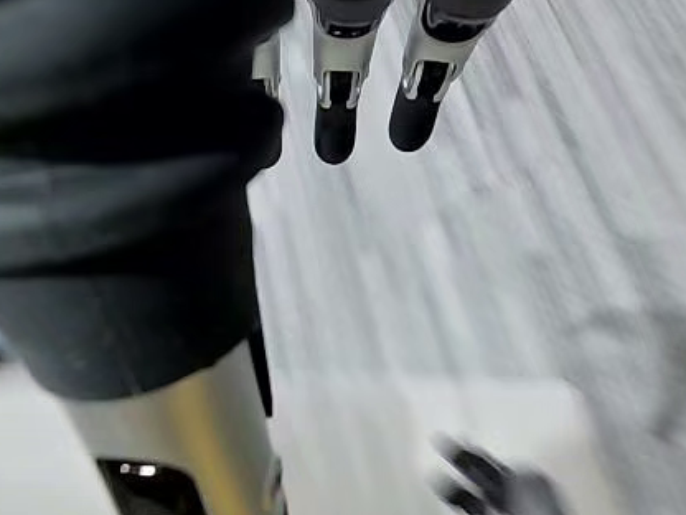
Prompt: depth from camera for the surface at [477, 89]
[A] 25.6 inches [B] 89.0 inches [C] 47.7 inches [D] 165.8 inches
Response: A

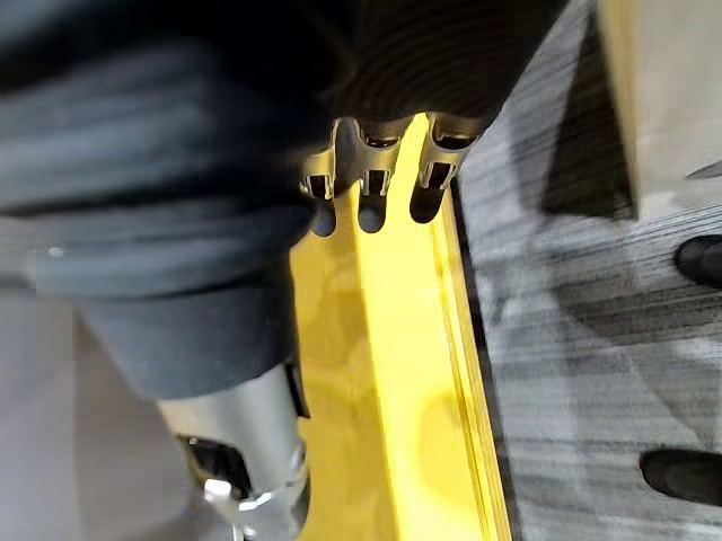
Prompt: depth from camera for the surface at [369, 54]
[A] 2.4 inches [B] 10.3 inches [C] 1.2 inches [D] 5.0 inches
Response: A

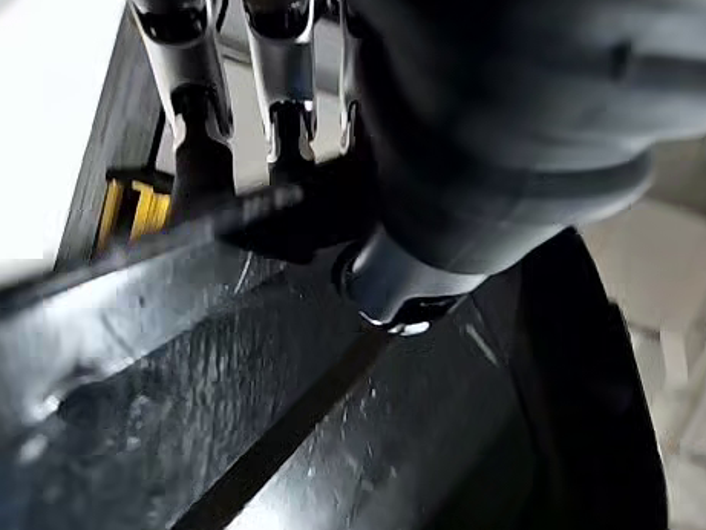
Prompt: depth from camera for the surface at [503, 469]
[A] 2.4 inches [B] 10.5 inches [C] 6.4 inches [D] 4.0 inches
Response: C

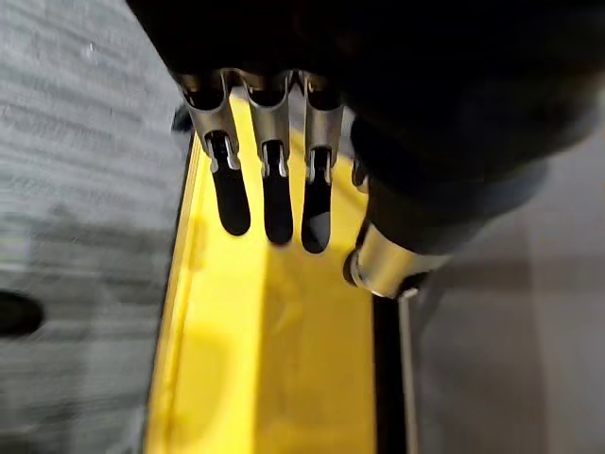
Prompt: depth from camera for the surface at [39, 331]
[A] 17.5 inches [B] 51.8 inches [C] 30.1 inches
Response: A

